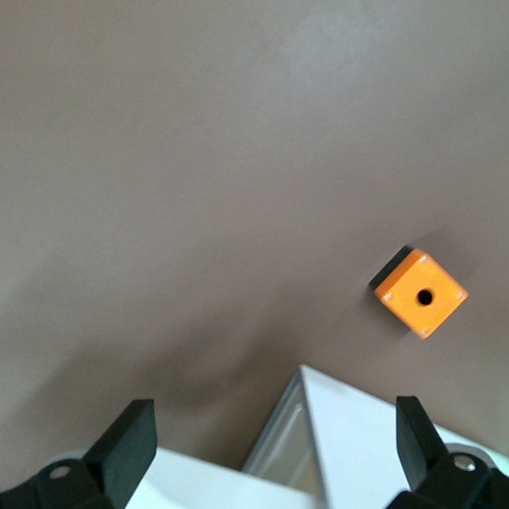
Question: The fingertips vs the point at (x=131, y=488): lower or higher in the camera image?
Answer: The fingertips are higher in the camera image.

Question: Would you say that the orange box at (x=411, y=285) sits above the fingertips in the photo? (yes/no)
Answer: Yes.

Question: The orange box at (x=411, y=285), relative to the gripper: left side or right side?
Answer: Right for the orange box at (x=411, y=285).

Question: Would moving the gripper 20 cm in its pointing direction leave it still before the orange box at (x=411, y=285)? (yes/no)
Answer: Yes

